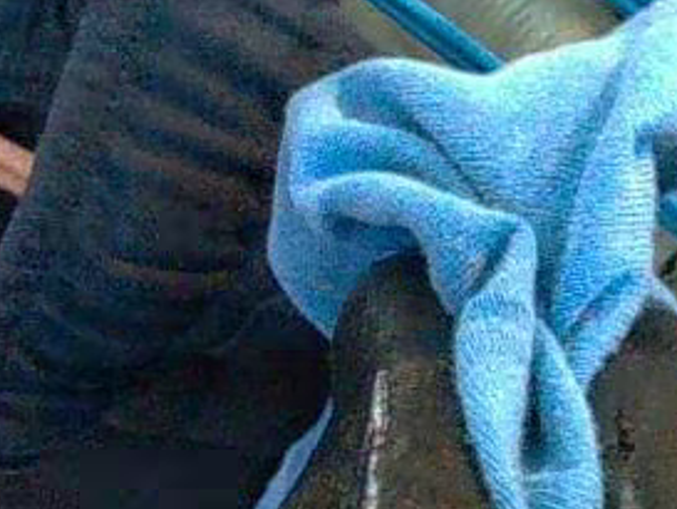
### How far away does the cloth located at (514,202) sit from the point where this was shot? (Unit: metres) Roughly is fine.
Looks like 0.08 metres.

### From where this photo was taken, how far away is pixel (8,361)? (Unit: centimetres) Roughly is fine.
Its depth is about 17 centimetres.

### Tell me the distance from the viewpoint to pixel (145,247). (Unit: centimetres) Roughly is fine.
Roughly 16 centimetres.

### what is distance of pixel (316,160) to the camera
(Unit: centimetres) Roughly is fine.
That's 9 centimetres.

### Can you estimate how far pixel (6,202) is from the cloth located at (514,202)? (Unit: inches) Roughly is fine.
Roughly 6 inches.

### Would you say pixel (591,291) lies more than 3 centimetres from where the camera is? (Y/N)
Y.

